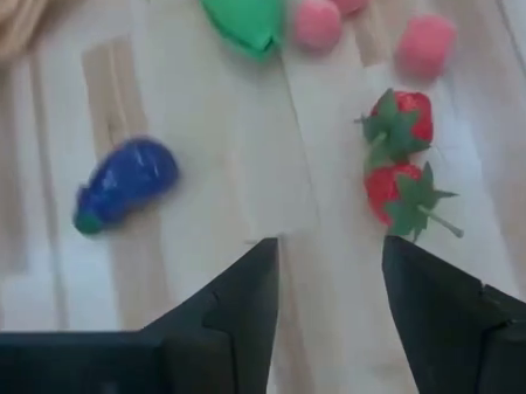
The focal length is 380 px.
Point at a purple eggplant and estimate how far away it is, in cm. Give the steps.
Position in the image: (126, 182)
Opposite edges: (73, 216), (169, 151)
Span in pixels = √((169 − 73)² + (216 − 151)²) = 116 px
Actual span ≈ 6.7 cm
Depth = focal length × actual span ÷ span in pixels = 380 × 6.7 ÷ 116 = 21.9 cm
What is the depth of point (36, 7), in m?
0.249
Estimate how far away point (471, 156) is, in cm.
19.6
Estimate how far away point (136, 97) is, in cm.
24.3
